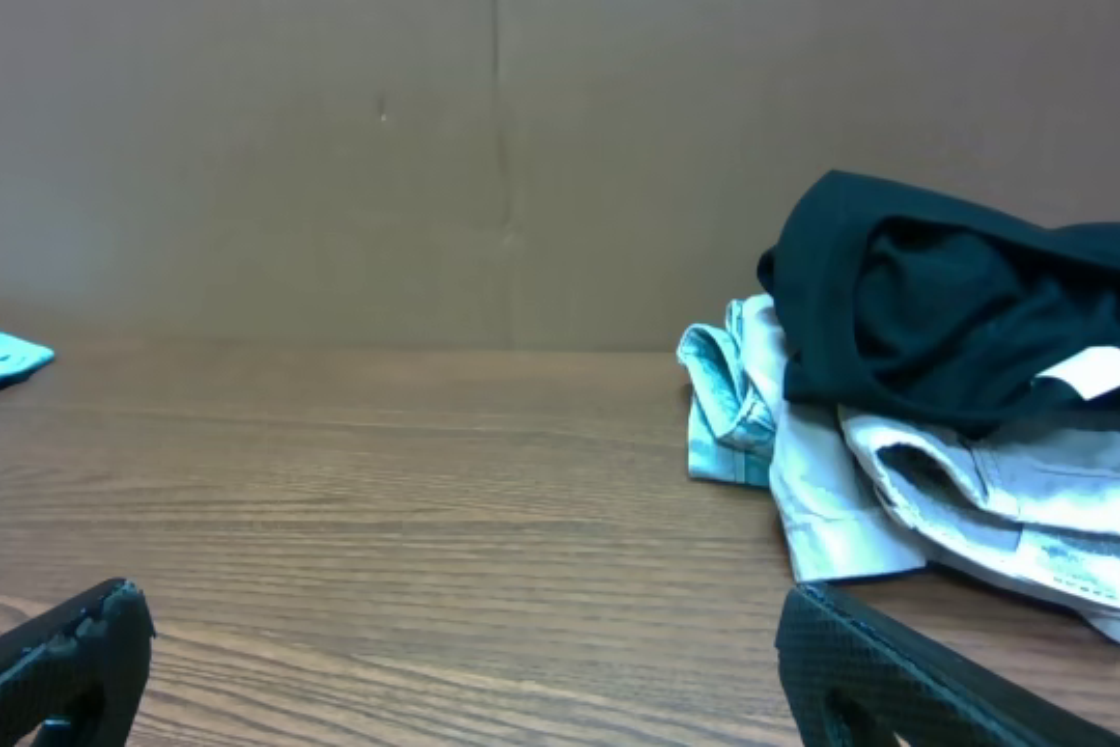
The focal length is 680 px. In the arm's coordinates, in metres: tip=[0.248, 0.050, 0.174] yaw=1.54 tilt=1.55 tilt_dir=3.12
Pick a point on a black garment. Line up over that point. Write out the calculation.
Black garment: at (940, 297)
Spot straight below the gripper: below the picture
Offset right in the picture ≈ 0.232 m
Offset up in the picture ≈ 0.246 m
Picture right, in the arm's axes = (cos(yaw), sin(yaw)) = (cos(1.54), sin(1.54)) = (0.031, 1.000)
Picture up, in the arm's axes = (-sin(yaw), cos(yaw)) = (-1.000, 0.031)
Move = offset right * picture right + offset up * picture up = 0.232 * (0.031, 1.000) + 0.246 * (-1.000, 0.031) = (-0.239, 0.240) m
New position = tip + move = (0.248, 0.050) + (-0.239, 0.240) = (0.009, 0.290) m
Length of the move = sqrt((-0.239)^2 + 0.240^2) = 0.339 m
Lined up before moving (within 0.02 m)? 0.339 >= 0.02, so no
